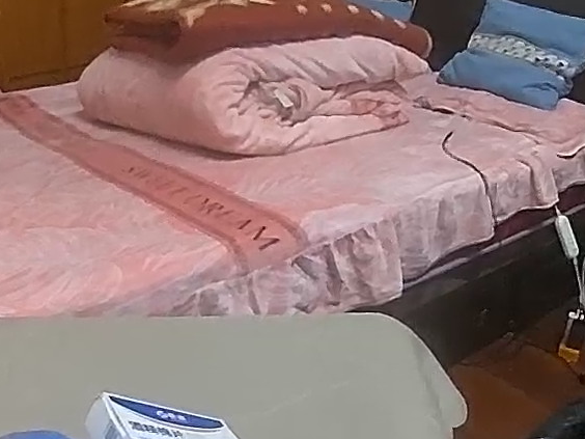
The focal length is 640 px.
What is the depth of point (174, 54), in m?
1.215
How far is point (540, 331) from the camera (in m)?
1.538
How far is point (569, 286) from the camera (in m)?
1.596
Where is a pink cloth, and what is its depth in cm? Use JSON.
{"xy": [295, 94], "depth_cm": 132.4}
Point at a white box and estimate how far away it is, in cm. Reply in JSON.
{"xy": [133, 432], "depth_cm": 36.4}
